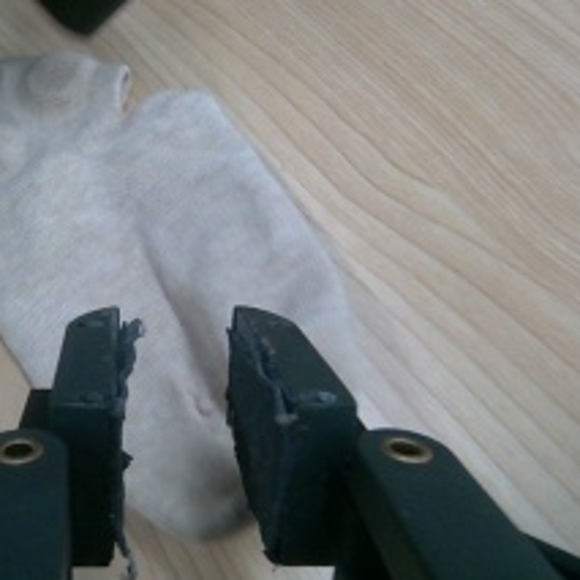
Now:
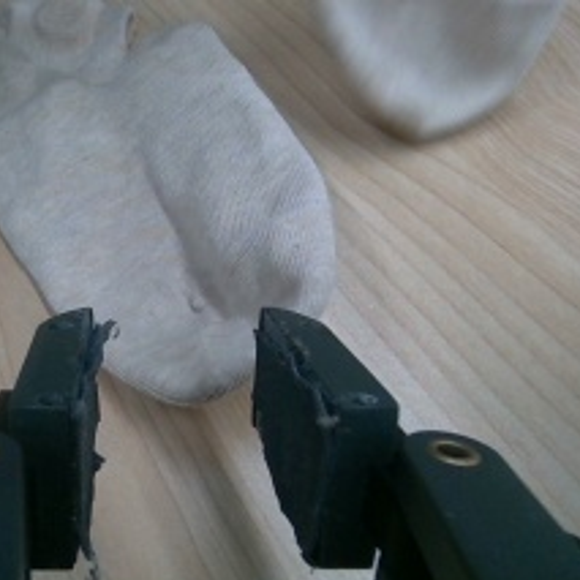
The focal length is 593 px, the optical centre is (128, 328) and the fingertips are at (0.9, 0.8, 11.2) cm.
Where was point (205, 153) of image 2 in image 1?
[210, 240]
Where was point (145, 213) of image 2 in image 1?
[146, 299]
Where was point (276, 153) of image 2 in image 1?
[287, 246]
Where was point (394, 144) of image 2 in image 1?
[411, 216]
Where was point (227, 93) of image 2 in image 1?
[231, 174]
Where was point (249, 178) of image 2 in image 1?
[258, 271]
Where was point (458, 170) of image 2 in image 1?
[483, 245]
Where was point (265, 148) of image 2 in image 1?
[275, 240]
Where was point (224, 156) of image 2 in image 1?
[231, 246]
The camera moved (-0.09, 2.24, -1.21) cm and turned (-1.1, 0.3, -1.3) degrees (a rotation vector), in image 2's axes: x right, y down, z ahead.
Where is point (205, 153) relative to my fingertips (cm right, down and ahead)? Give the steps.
Match in image 1: (210, 240)
Lens distortion: small
With the camera's turn undone = (210, 240) rotated by (1.1, -0.3, 1.3) degrees = (209, 230)
Parallax in y = 230 - 153 = 77 px
Pixels from centre = 230 - 328 = -98 px
Depth = (focal length * move down - pixels from centre * move ahead) / parallax = (593 * 2.24 - (-98) * (-1.21)) / 77 = (1328.32 - 118.58) / 77 = 1209.74 / 77 = 15.7 cm
Right of the camera = (x - centre x) * depth / focal length = (205 - 128) * 15.7 / 593 = 2.0 cm
Down from the camera = (y - centre y) * depth / focal length = (153 - 328) * 15.7 / 593 = -4.6 cm
Offset = (right, down, depth) - fingertips = (2.0, -4.6, 15.7) - (0.9, 0.8, 11.2) = (1.1, -5.4, 4.5) cm
Would the fingertips close on that exact spot? no
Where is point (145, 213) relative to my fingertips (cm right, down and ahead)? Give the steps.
Match in image 1: (146, 299)
Lens distortion: small
With the camera's turn undone = (146, 299) rotated by (1.1, -0.3, 1.3) degrees = (144, 288)
Parallax in y = 288 - 213 = 75 px
Pixels from centre = 288 - 328 = -40 px
Depth = (focal length * move down - pixels from centre * move ahead) / parallax = (593 * 2.24 - (-40) * (-1.21)) / 75 = (1328.32 - 48.4) / 75 = 1279.92 / 75 = 17.1 cm
Right of the camera = (x - centre x) * depth / focal length = (145 - 128) * 17.1 / 593 = 0.5 cm
Down from the camera = (y - centre y) * depth / focal length = (213 - 328) * 17.1 / 593 = -3.3 cm
Offset = (right, down, depth) - fingertips = (0.5, -3.3, 17.1) - (0.9, 0.8, 11.2) = (-0.4, -4.1, 5.9) cm
Would the fingertips close on that exact spot? no
